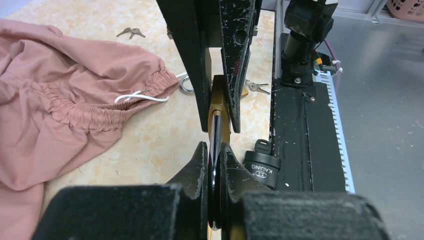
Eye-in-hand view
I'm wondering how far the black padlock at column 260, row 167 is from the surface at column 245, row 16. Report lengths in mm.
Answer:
243 millimetres
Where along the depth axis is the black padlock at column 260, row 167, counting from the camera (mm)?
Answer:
I'd estimate 321 millimetres.
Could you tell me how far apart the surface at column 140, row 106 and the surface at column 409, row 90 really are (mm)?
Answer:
They're about 570 millimetres apart.
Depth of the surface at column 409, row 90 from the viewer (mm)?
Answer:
About 475 millimetres from the camera.
